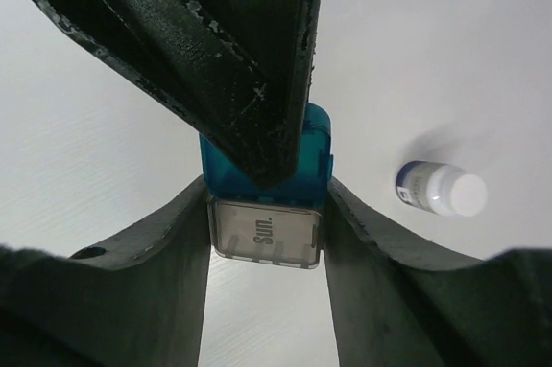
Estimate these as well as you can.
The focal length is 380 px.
Compute the real length of the small white bottle. Reply in plain English. Approximately 8.9 cm.
What's the actual width across the small white bottle? Reply in plain English. I'd put it at 4.7 cm.
